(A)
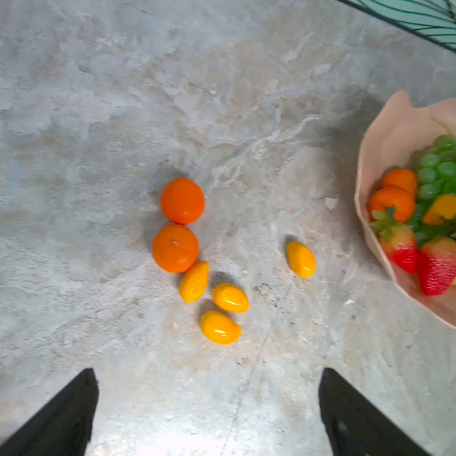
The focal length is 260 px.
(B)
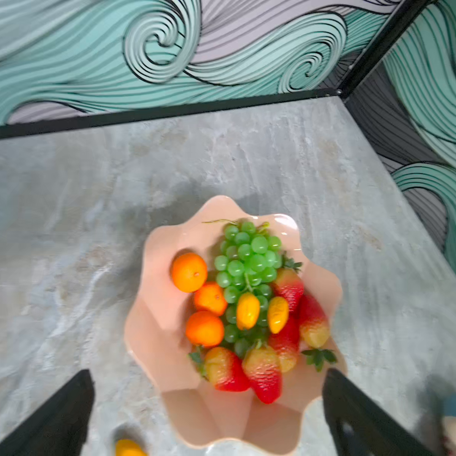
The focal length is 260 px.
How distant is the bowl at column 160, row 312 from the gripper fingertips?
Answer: 0.201 metres
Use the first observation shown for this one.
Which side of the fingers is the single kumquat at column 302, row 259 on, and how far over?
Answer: right 0.101 metres
